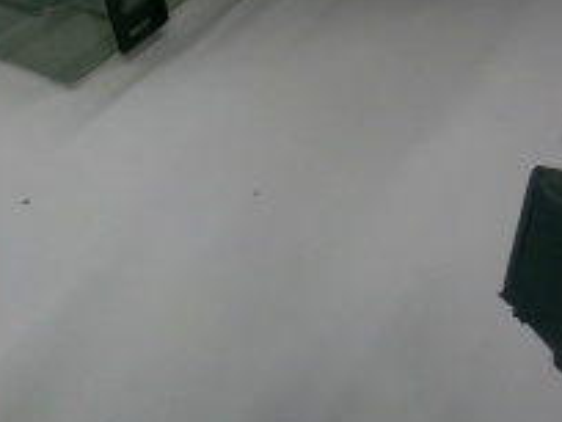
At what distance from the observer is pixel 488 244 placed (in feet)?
0.550

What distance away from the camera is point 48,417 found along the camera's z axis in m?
0.138

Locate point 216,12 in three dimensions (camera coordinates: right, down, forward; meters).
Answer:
(-0.029, -0.087, 0.262)

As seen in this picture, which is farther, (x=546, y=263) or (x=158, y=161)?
(x=158, y=161)

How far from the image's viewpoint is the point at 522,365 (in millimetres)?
143

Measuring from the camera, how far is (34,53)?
22.7 centimetres

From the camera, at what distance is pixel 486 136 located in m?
0.196

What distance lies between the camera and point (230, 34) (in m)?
0.249

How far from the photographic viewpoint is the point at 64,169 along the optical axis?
198 mm

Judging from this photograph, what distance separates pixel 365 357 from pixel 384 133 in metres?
0.082

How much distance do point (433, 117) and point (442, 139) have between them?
0.036 feet

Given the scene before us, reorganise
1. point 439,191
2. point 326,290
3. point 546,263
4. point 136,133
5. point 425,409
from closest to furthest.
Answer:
point 546,263 < point 425,409 < point 326,290 < point 439,191 < point 136,133

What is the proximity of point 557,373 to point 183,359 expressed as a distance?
8.5 centimetres

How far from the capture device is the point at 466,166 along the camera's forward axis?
0.188m

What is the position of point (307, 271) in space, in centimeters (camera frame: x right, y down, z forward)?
(0.7, 1.6, 16.4)

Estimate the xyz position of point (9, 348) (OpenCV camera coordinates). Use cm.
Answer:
(-7.2, 3.7, 15.1)

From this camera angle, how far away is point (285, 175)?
0.190 m

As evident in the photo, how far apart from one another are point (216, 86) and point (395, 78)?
2.55 inches

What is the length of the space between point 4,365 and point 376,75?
0.515 ft

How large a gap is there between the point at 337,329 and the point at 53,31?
0.488 feet

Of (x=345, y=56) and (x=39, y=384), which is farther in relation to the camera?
(x=345, y=56)

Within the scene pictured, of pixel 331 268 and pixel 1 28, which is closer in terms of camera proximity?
pixel 331 268

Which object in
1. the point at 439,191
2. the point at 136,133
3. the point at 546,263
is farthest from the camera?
the point at 136,133
